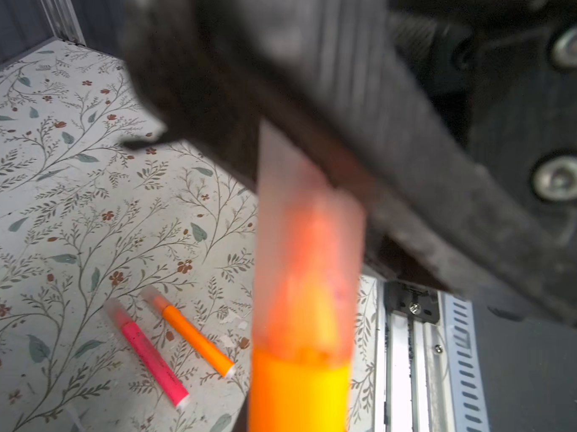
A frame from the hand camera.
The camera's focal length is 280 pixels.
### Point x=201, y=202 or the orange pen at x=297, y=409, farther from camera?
Point x=201, y=202

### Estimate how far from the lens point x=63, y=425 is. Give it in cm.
24.4 cm

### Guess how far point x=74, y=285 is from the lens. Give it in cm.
31.5 cm

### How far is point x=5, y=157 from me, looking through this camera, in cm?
40.0 cm

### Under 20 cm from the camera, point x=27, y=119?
No

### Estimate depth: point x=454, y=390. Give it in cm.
32.1 cm

